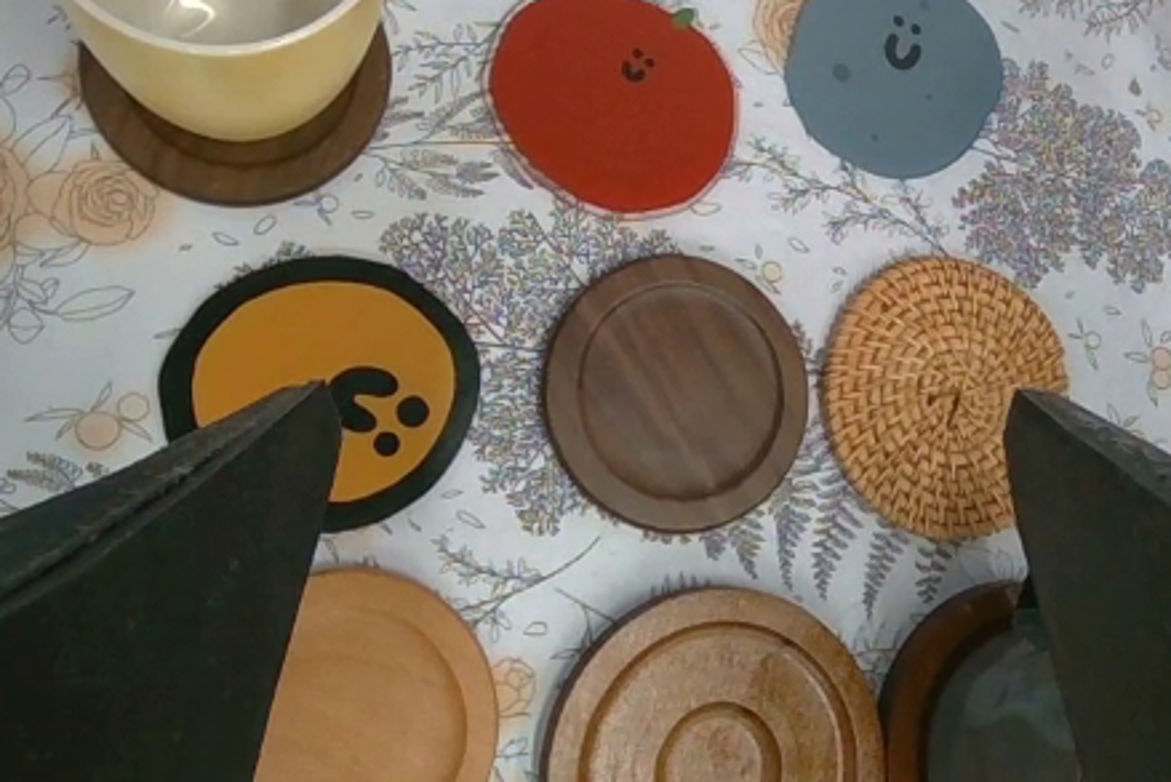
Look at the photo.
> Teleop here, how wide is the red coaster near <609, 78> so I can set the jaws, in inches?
Best guess: 3.4 inches.
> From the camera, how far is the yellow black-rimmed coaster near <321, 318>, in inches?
That's 13.6 inches.
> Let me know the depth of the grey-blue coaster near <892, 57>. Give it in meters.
Its depth is about 0.428 meters.
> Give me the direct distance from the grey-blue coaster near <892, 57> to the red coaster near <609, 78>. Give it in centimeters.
Estimated: 11.1 centimeters.
